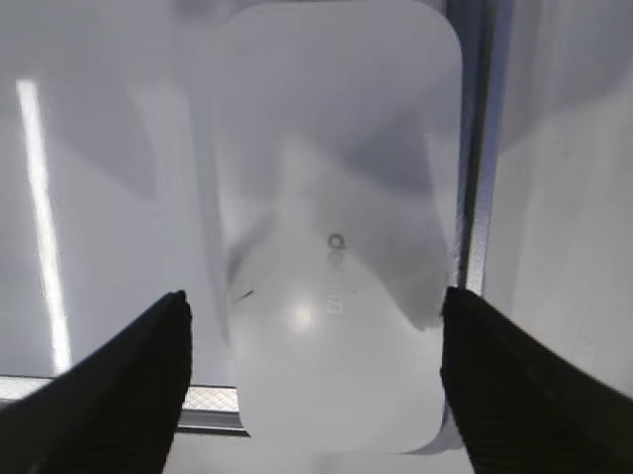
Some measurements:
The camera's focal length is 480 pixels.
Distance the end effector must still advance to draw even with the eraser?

2.2 cm.

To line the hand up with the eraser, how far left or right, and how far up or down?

0.7 cm right, 1.8 cm up.

